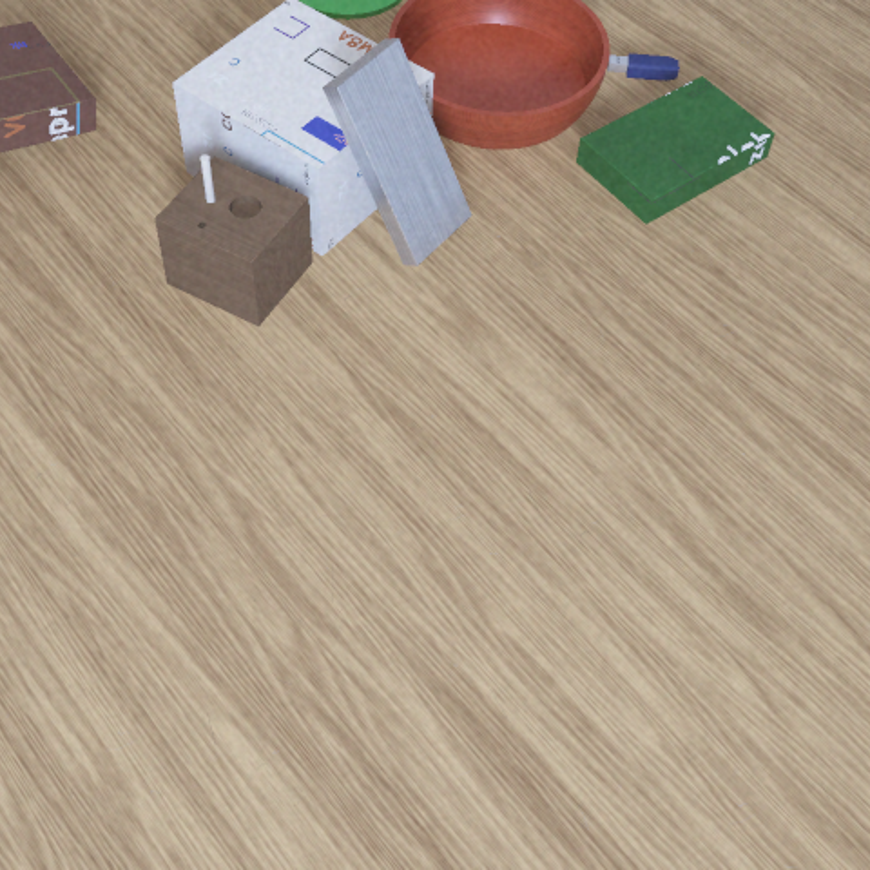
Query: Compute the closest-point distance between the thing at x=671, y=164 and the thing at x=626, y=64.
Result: ~2 cm
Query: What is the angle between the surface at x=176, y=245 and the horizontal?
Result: ~90 deg
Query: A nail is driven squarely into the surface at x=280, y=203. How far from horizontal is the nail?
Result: ~90 deg
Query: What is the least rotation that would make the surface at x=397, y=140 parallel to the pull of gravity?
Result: ~30 deg
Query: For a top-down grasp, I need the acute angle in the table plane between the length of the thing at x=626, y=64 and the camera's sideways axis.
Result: ~5 deg
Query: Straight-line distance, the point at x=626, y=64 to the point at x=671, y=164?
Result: ~10 cm
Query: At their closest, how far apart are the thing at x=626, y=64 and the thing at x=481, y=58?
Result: ~1 cm
